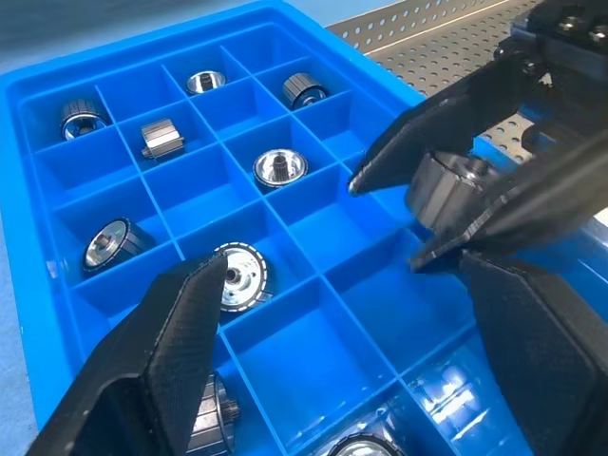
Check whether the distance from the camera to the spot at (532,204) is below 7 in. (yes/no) yes
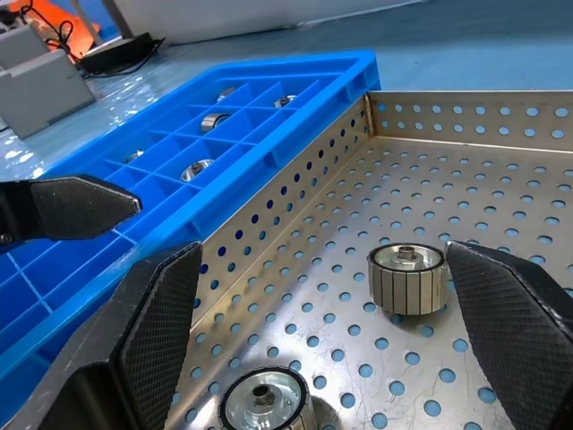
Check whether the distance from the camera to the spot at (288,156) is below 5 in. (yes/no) no
